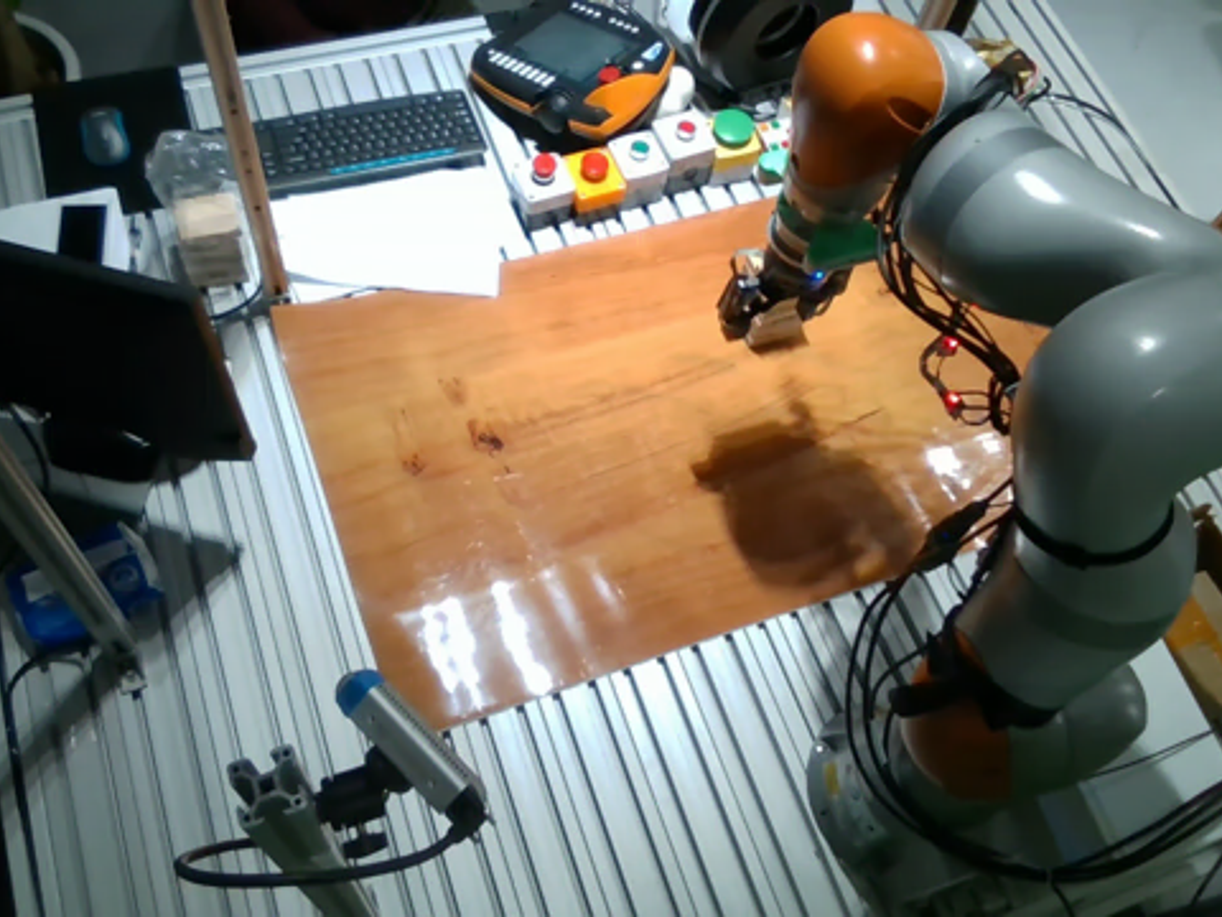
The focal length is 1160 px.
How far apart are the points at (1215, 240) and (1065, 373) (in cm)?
16.5
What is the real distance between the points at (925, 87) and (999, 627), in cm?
44.6
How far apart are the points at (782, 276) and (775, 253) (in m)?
0.026
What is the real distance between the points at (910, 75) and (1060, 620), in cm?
45.2
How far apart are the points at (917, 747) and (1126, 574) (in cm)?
25.6
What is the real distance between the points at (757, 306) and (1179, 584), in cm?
56.5
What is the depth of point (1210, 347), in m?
0.697
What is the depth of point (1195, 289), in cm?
72.9
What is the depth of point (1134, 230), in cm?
79.9
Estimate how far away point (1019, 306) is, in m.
0.855
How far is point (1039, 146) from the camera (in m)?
0.845
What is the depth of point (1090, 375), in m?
0.709
